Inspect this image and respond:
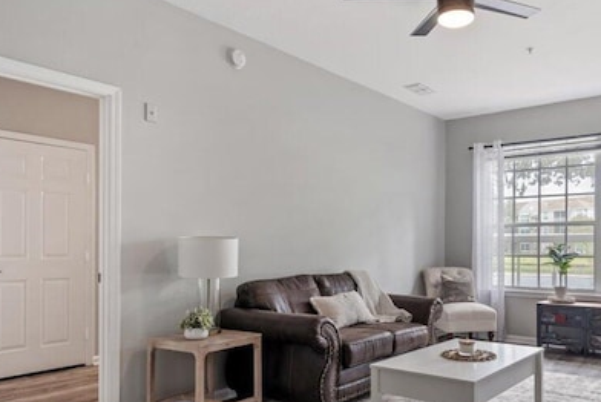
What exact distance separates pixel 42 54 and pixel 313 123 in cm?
233

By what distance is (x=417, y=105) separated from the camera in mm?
6283

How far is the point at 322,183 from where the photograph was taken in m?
5.09

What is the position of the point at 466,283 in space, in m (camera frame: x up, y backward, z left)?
(-0.95, -5.97, -1.92)

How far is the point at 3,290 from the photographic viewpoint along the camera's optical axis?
4.95 m

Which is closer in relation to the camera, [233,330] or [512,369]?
[512,369]

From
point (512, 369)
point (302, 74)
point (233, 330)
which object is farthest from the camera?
point (302, 74)

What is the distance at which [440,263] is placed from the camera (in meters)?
6.73

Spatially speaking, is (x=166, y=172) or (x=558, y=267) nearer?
(x=166, y=172)

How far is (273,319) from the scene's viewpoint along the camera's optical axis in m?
3.67

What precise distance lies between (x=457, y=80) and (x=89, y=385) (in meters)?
4.31

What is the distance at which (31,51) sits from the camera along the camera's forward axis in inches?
129

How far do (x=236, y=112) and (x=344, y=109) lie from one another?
55.1 inches

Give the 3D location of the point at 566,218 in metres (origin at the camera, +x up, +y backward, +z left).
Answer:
(-0.20, -5.87, -3.07)

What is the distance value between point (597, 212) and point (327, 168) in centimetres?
310

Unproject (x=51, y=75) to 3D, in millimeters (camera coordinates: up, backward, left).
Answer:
(704, -3348, 1404)

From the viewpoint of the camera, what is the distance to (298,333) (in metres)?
3.51

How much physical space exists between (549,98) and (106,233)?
4743mm

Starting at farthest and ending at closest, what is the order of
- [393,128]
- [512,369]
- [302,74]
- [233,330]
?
[393,128], [302,74], [233,330], [512,369]

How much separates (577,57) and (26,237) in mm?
5080

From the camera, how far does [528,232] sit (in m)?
6.17

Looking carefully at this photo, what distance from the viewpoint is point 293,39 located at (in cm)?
445

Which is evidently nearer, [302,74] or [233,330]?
[233,330]
